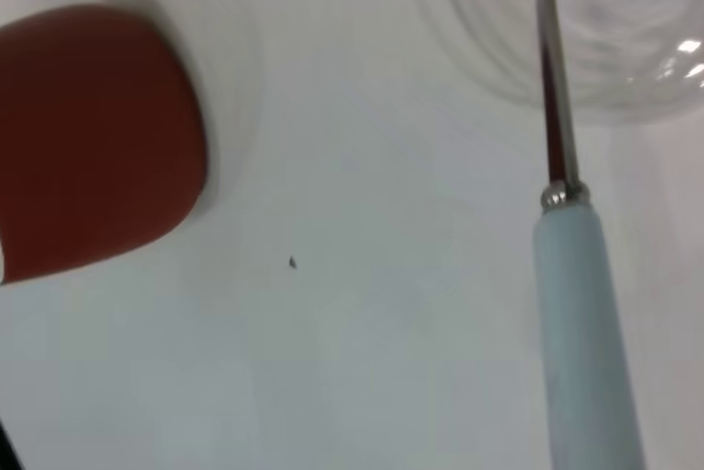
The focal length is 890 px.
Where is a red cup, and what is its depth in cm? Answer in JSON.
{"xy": [60, 141], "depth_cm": 30.5}
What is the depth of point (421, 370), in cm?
29.0
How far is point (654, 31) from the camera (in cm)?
17.9
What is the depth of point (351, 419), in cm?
33.9
